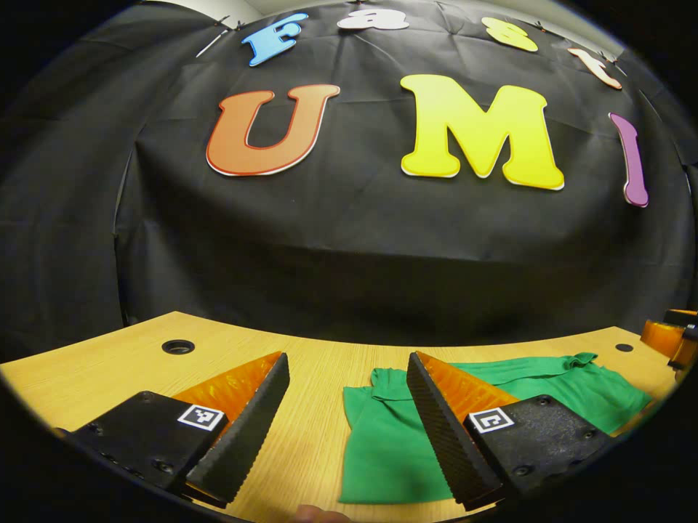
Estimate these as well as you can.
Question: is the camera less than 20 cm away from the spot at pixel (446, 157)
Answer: no

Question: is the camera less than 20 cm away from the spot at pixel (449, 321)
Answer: no

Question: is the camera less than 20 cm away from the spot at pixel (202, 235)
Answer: no

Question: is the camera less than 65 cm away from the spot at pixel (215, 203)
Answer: yes

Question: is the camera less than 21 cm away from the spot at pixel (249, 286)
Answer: no

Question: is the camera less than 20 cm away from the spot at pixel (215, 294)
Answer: no

